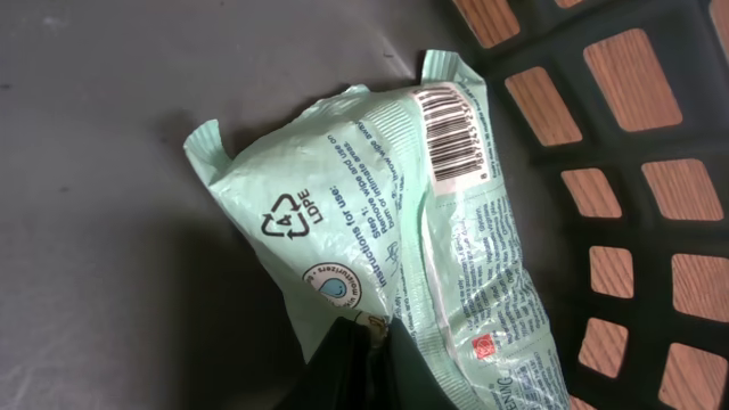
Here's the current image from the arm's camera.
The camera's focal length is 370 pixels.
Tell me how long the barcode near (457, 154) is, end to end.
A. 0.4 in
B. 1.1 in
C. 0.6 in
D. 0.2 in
B
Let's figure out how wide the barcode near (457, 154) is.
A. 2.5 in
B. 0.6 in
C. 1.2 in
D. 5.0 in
B
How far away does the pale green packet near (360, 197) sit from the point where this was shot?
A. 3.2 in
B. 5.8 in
A
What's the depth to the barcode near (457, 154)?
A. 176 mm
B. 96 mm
B
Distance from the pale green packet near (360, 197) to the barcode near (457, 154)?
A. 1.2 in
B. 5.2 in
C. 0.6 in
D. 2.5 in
A
